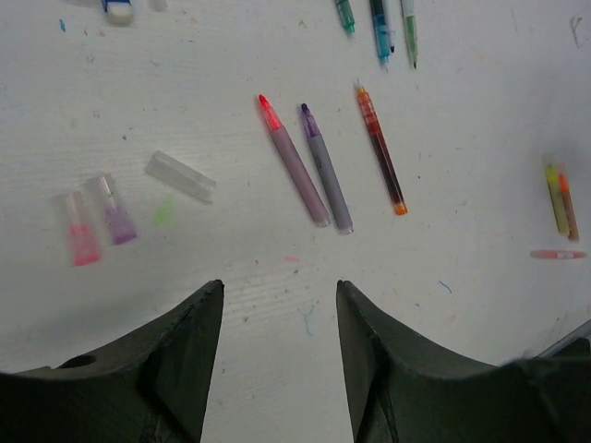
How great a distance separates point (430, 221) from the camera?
35.1cm

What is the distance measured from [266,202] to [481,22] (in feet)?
1.110

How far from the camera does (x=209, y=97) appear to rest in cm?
23.3

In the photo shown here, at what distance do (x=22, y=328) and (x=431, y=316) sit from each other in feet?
1.056

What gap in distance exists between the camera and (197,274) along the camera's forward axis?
0.230m

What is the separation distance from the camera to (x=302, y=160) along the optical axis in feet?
0.891

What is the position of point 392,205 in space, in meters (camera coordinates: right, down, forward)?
(0.082, -0.017, 0.322)

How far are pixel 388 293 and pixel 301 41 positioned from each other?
220 millimetres

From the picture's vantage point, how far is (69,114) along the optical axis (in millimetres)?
193

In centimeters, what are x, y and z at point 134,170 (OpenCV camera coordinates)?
(-9.8, -3.2, 21.0)

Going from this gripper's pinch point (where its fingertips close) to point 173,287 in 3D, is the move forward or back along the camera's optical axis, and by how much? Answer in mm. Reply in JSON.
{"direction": "forward", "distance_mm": 74}

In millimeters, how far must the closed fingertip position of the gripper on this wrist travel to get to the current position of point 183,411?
65

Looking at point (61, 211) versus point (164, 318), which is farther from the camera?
point (61, 211)

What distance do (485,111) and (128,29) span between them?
362 millimetres

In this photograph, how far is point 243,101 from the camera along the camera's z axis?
0.246 meters

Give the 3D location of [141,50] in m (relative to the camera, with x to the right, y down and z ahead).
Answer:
(-0.095, -0.103, 0.211)

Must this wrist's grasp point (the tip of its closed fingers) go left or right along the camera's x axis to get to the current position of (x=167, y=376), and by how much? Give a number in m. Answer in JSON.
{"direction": "left", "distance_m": 0.022}

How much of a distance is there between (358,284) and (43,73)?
25.2 centimetres

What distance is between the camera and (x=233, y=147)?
9.54 inches

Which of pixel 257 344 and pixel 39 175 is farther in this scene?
pixel 257 344

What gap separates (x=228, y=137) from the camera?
24.0cm

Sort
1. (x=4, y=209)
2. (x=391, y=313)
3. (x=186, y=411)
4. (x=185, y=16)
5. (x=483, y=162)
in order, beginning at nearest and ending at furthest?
(x=186, y=411) → (x=4, y=209) → (x=185, y=16) → (x=391, y=313) → (x=483, y=162)

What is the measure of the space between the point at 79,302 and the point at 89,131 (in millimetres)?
94

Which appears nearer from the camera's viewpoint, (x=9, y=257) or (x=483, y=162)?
(x=9, y=257)

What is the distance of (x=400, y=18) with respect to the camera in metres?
0.327

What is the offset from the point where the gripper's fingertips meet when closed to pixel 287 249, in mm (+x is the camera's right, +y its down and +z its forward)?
(-2, -6, 117)

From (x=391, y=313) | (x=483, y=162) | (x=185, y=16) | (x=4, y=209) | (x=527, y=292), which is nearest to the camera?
(x=4, y=209)
